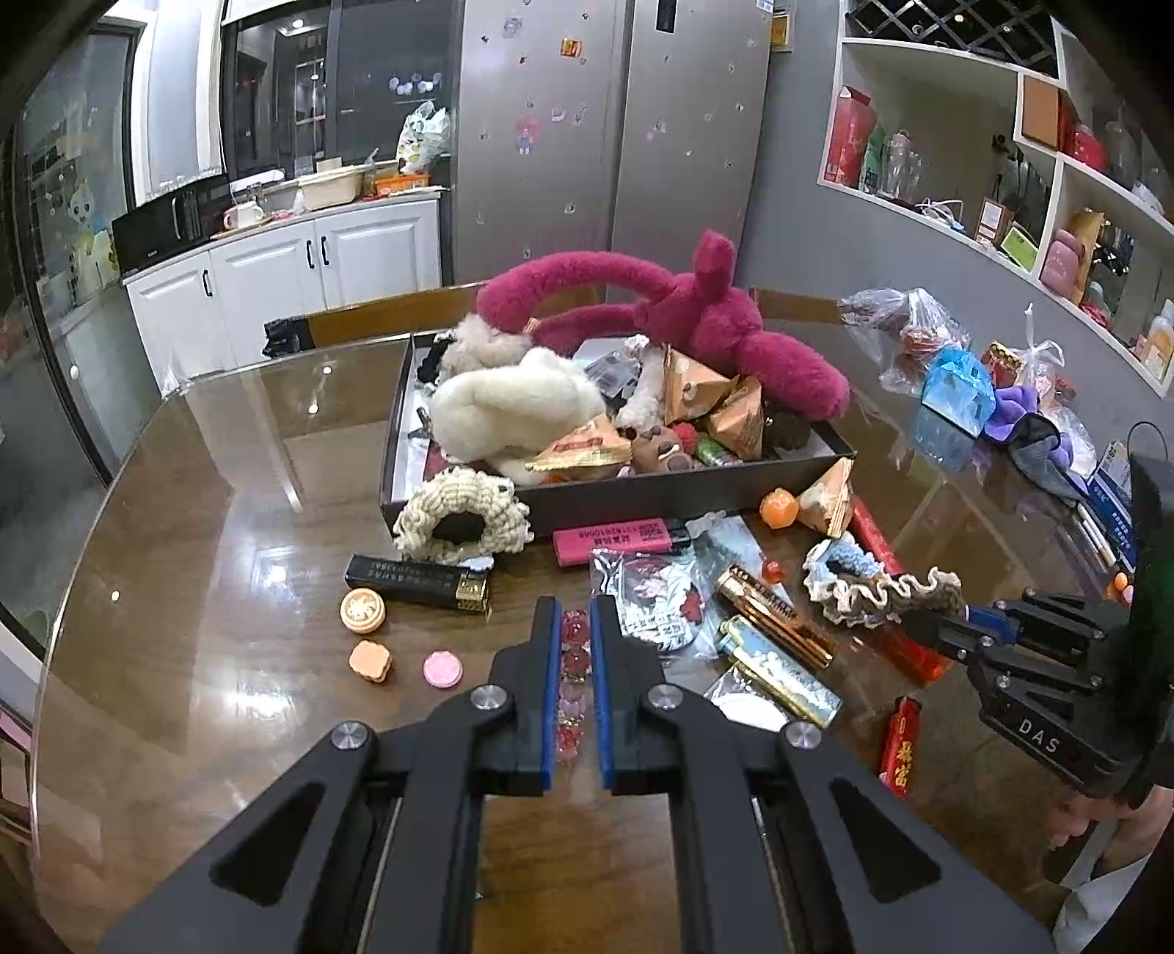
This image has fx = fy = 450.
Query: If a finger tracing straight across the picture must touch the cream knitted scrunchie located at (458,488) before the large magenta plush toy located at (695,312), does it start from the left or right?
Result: left
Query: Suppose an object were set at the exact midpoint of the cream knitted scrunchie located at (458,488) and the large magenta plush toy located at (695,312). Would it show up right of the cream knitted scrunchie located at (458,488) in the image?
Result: yes
